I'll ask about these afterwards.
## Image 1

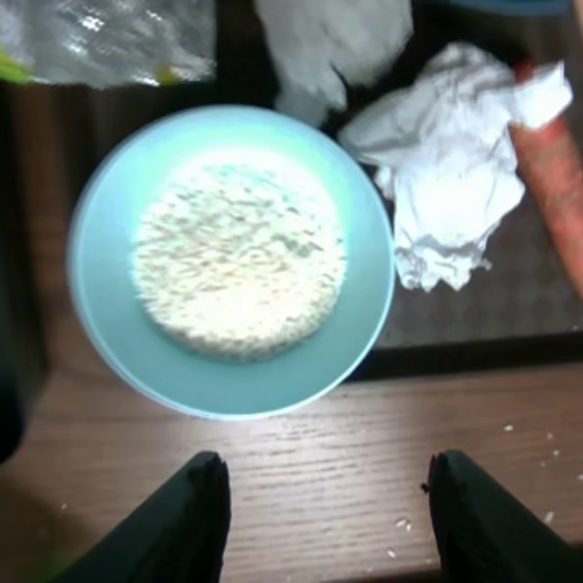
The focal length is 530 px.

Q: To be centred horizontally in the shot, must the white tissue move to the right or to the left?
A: left
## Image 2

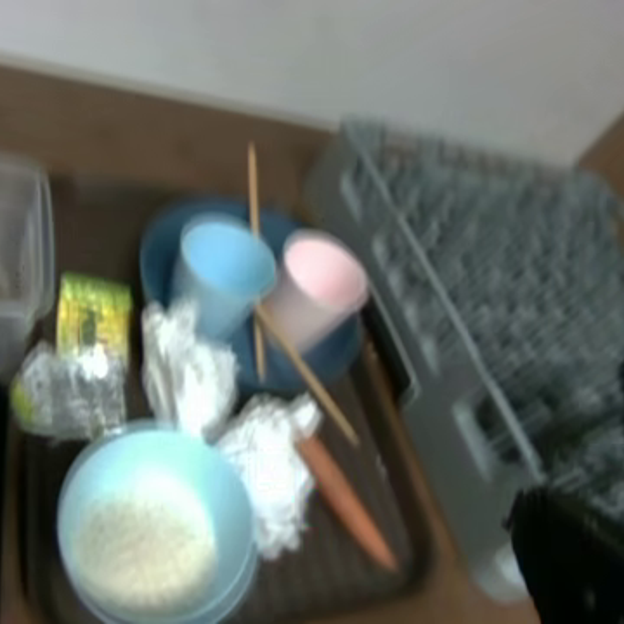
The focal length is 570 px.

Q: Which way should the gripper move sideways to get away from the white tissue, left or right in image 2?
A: right
